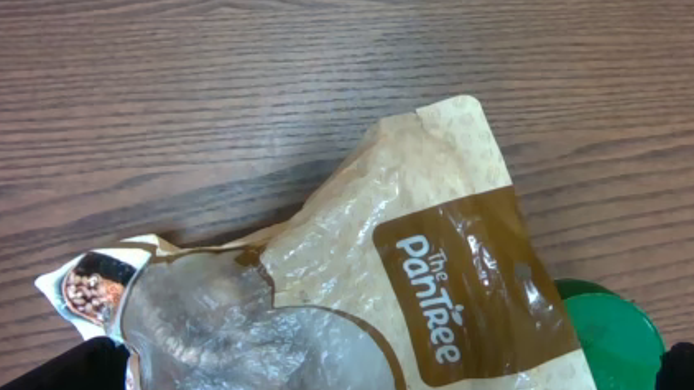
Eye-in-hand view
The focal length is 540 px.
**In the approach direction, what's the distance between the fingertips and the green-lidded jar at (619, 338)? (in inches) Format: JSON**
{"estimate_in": 3.6}

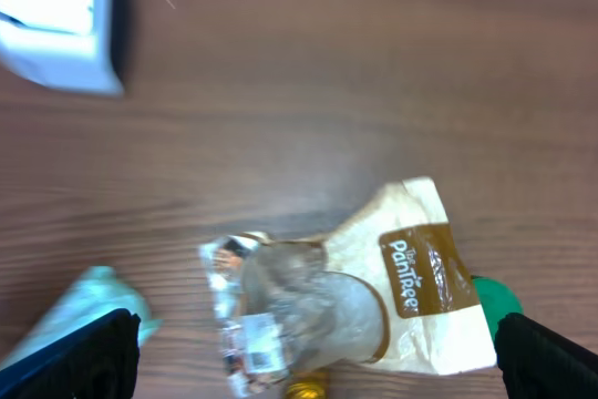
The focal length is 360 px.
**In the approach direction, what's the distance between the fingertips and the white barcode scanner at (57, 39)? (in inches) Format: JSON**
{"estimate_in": 9.9}

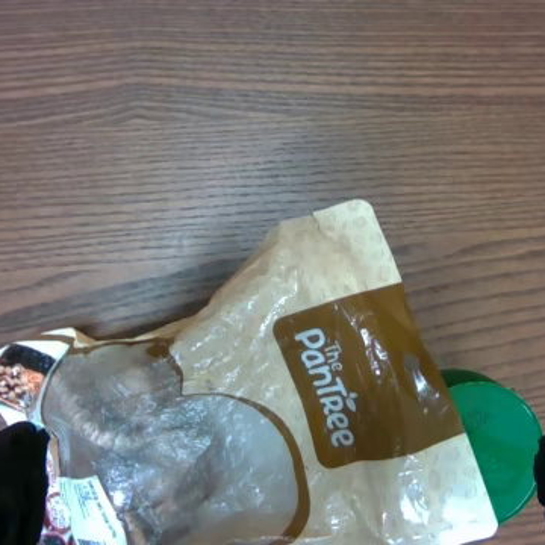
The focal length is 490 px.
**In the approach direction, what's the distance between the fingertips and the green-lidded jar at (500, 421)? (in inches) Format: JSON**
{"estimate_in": 3.7}

